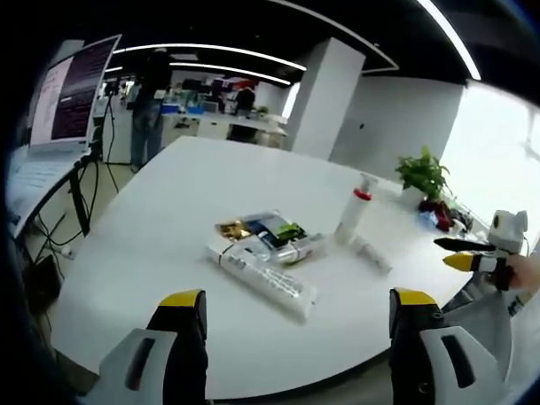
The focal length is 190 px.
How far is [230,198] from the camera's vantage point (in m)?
0.480

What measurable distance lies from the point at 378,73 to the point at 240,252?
389.9 centimetres

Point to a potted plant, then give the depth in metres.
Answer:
(424, 175), 0.753 metres

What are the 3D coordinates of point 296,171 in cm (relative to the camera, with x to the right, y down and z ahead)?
(11.8, -14.0, 83.3)

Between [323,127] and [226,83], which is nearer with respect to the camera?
[323,127]

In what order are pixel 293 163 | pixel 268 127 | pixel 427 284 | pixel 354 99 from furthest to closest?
pixel 354 99 > pixel 268 127 > pixel 293 163 > pixel 427 284

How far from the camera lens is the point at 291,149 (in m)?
2.808

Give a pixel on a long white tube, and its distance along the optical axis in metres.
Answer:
[262,279], 0.249 metres

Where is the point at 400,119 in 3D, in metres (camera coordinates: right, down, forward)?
(1.926, -1.321, 2.148)

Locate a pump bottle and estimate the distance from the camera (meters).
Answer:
[355,209], 0.376 meters

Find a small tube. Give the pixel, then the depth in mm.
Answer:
(372, 253), 356 mm

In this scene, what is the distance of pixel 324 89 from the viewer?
2.351m

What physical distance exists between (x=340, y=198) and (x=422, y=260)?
1.240 ft

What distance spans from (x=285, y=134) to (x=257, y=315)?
251.4 centimetres

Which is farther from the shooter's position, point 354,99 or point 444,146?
point 354,99

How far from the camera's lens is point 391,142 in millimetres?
2324

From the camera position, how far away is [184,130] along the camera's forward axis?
3862 millimetres

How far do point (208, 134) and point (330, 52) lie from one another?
2103 millimetres

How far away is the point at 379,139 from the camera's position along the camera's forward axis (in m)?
2.545

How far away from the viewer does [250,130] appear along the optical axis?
10.350 feet

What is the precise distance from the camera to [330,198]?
2.120ft
